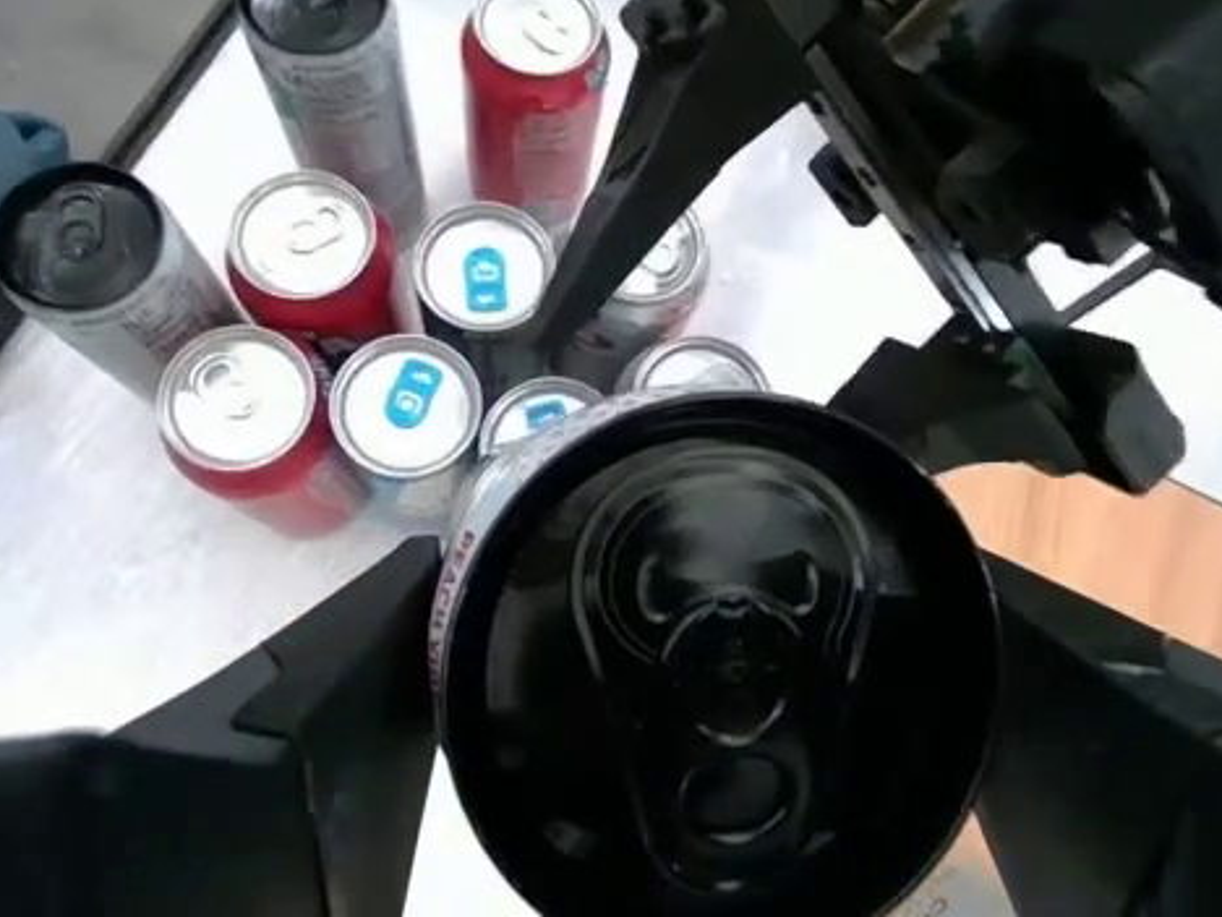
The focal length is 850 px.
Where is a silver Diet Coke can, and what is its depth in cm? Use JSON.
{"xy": [319, 19], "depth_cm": 30.4}
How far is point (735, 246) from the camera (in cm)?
47.6
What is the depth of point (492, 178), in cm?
41.5
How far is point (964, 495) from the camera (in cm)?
40.2
